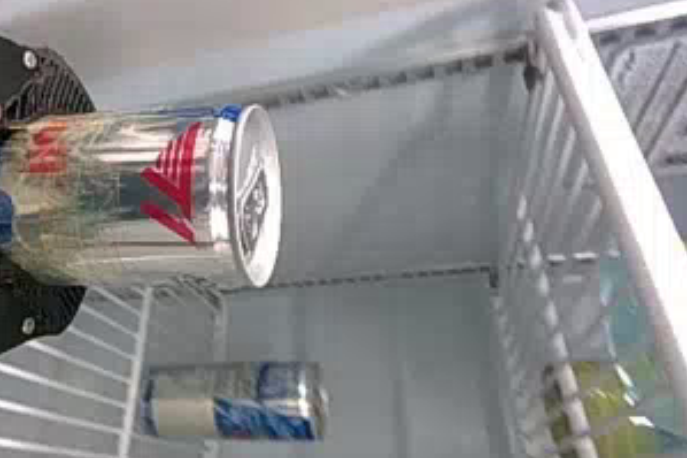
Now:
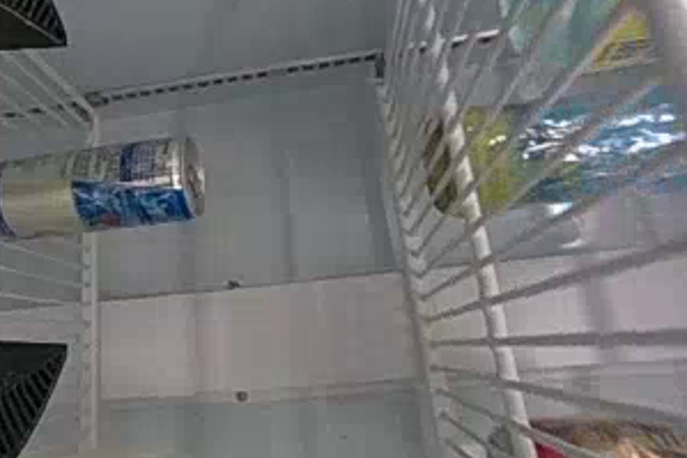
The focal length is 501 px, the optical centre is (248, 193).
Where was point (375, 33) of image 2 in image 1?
[489, 251]
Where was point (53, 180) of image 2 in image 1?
[198, 394]
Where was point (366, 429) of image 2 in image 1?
out of view
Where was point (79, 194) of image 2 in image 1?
[218, 410]
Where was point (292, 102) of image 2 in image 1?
[408, 303]
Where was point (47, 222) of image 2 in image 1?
[188, 429]
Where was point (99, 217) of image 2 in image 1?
[233, 432]
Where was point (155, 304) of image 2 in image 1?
out of view
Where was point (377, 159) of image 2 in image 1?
[496, 371]
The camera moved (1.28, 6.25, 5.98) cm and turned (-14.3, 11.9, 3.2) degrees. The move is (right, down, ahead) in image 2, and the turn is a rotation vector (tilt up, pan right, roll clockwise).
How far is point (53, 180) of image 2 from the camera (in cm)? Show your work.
Match in image 1: (198, 394)
Lens distortion: small
With the camera's turn undone = (198, 394) rotated by (14.3, -11.9, -3.2) degrees = (104, 269)
Parallax in y = 269 - 180 = 89 px
Pixels from centre = 269 - 193 = 76 px
Depth = (focal length × move down - pixels from centre × move ahead) / parallax = (501 × 6.25 - 76 × 5.98) / 89 = (3131.25 - 454.48) / 89 = 2676.77 / 89 = 30.1 cm
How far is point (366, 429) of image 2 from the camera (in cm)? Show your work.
Match in image 1: out of view, so can't triangulate
Depth by eye ≈ 39.5 cm
